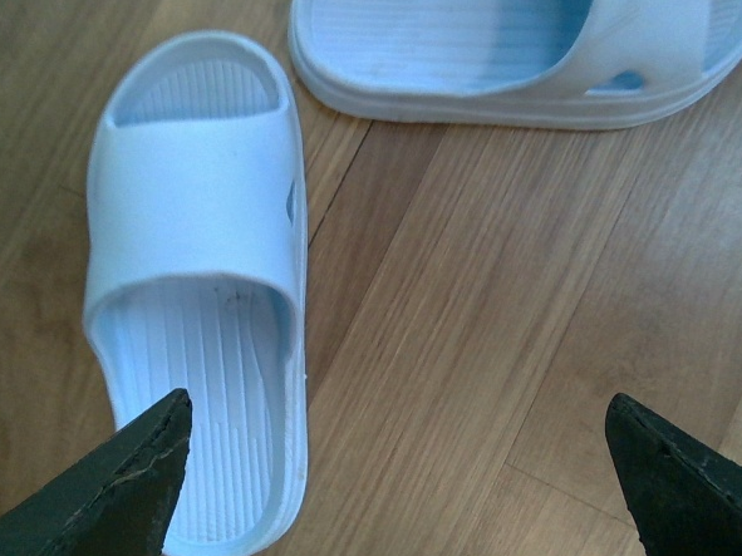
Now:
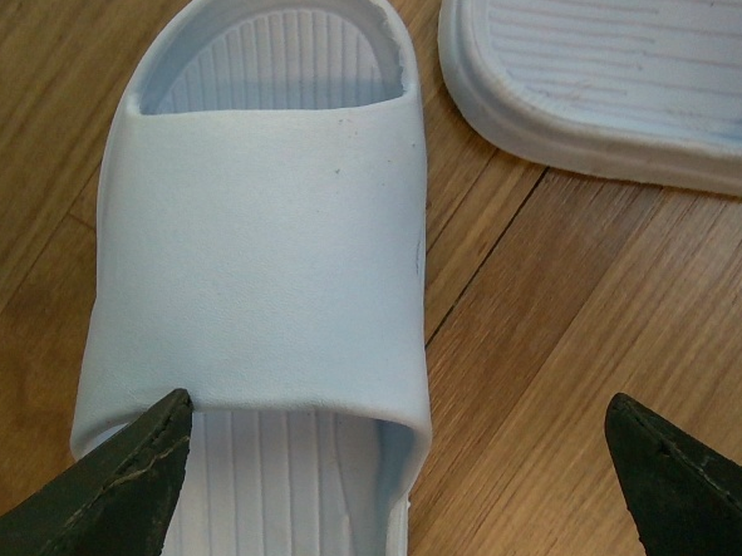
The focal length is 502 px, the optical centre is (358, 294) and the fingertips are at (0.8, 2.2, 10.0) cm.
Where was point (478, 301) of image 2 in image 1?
[340, 210]
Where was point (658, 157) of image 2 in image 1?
[431, 102]
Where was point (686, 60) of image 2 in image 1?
[440, 44]
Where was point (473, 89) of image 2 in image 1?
[312, 75]
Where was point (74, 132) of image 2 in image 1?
[58, 131]
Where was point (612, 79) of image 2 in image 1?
[396, 60]
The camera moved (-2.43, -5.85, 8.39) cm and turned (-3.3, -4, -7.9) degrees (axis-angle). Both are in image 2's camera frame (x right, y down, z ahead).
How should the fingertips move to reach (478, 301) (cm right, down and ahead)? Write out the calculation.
Match in image 1: (340, 210)
Lens distortion: small
Without the rotation = (340, 210) rotated by (3.3, 4, 7.9) degrees = (389, 181)
Disparity in y = 181 - 301 = -120 px
Pixels from centre = 181 - 294 = -113 px
Depth = (focal length × move down - pixels from centre × move ahead) / disparity = (502 × (-5.85) - (-113) × 8.39) / (-120) = (-2936.7 - (-948.07)) / (-120) = -1988.63 / (-120) = 16.6 cm
Right of the camera = (x - centre x) × depth / focal length = (478 - 358) × 16.6 / 502 = 4.0 cm
Down from the camera = (y - centre y) × depth / focal length = (301 - 294) × 16.6 / 502 = 0.2 cm
Offset = (right, down, depth) - fingertips = (4.0, 0.2, 16.6) - (0.8, 2.2, 10.0) = (3.2, -2.0, 6.6) cm
Between the fingers? no
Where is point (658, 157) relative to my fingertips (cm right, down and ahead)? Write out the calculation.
Match in image 1: (431, 102)
Lens distortion: small
Without the rotation = (431, 102) rotated by (3.3, 4, 7.9) degrees = (498, 80)
Disparity in x = 498 - 658 = -160 px
Pixels from centre = 498 - 358 = 140 px
Depth = (focal length × move right - pixels from centre × move ahead) / disparity = (502 × (-2.43) - 140 × 8.39) / (-160) = (-1219.86 - 1174.6) / (-160) = -2394.46 / (-160) = 15.0 cm
Right of the camera = (x - centre x) × depth / focal length = (658 - 358) × 15.0 / 502 = 9.0 cm
Down from the camera = (y - centre y) × depth / focal length = (157 - 294) × 15.0 / 502 = -4.1 cm
Offset = (right, down, depth) - fingertips = (9.0, -4.1, 15.0) - (0.8, 2.2, 10.0) = (8.2, -6.3, 5.0) cm
Between the fingers? no
